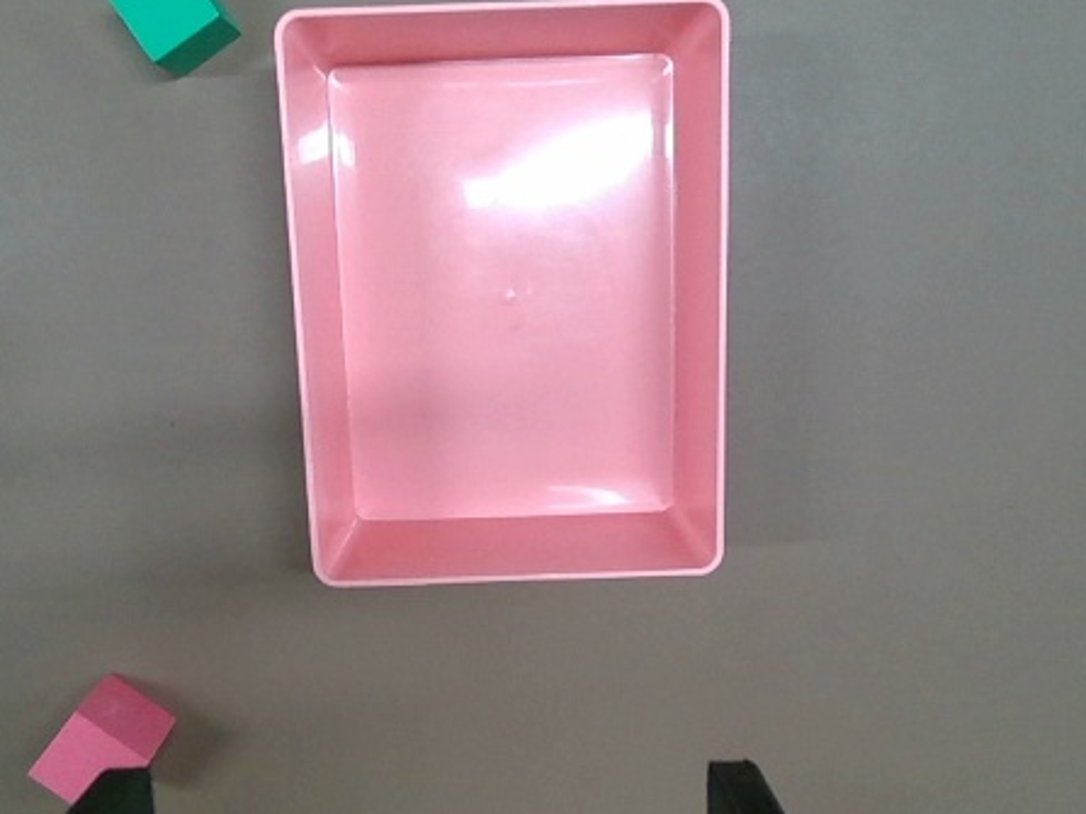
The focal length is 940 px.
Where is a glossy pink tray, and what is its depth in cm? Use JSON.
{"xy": [506, 168], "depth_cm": 60.2}
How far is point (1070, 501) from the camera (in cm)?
64.7
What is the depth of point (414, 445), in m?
0.641
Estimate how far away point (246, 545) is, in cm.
65.6
